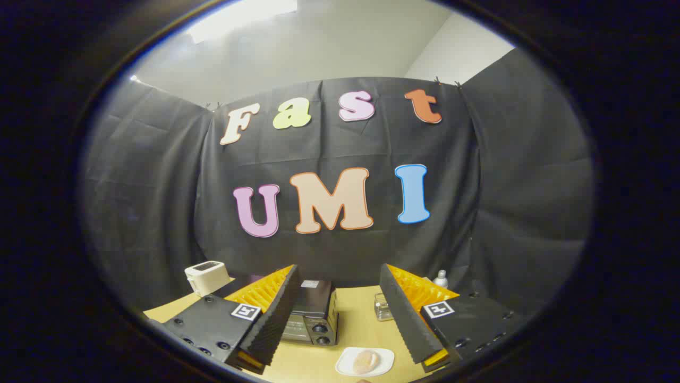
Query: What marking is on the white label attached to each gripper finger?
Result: Each label has a black-and-white square marker pattern printed on it.
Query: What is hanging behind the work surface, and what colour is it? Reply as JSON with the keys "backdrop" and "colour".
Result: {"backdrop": "curtain", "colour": "black"}
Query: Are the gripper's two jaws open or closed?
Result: The gripper's jaws are open, with a wide gap between them.
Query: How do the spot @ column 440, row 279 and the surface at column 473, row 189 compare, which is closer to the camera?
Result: spot @ column 440, row 279
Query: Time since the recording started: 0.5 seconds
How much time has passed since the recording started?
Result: 0.5 seconds have passed since the recording started.
